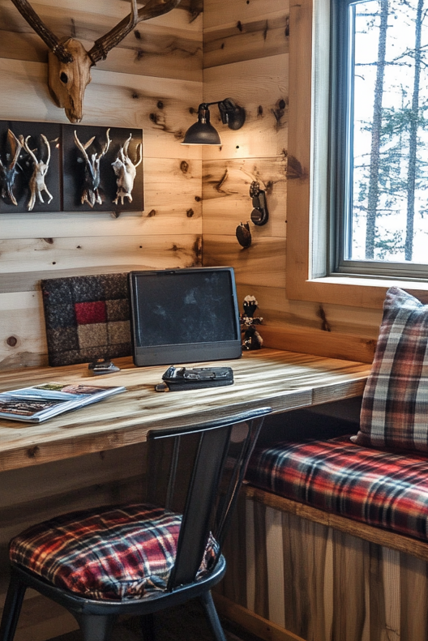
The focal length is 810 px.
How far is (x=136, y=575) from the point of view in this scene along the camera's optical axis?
6.12 feet

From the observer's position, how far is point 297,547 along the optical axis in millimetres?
2376

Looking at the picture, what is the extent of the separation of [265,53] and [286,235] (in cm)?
68

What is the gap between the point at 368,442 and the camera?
7.85 ft

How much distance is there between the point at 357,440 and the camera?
242cm

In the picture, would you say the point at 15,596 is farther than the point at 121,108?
No

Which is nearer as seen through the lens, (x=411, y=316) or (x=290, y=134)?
(x=411, y=316)

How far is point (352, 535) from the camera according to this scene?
7.17ft

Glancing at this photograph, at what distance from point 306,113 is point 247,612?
169 centimetres

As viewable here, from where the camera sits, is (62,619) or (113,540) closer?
(113,540)

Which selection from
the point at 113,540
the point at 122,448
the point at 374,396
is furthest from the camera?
the point at 122,448

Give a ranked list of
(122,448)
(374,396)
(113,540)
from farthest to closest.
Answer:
(122,448), (374,396), (113,540)

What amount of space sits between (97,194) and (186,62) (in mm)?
697

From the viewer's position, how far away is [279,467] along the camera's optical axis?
2.39 m

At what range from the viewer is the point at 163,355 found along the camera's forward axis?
108 inches

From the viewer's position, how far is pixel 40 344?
2788 millimetres

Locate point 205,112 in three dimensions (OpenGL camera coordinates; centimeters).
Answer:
(-3, 78, -302)

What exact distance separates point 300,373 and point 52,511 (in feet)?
3.04

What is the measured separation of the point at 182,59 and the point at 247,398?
1.55m

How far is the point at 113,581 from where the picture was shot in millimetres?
1839

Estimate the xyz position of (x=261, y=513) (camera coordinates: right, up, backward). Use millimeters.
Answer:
(146, -590, -2486)

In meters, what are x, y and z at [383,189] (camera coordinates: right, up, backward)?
(0.60, 0.46, -2.81)

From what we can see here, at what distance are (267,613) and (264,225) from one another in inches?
53.9
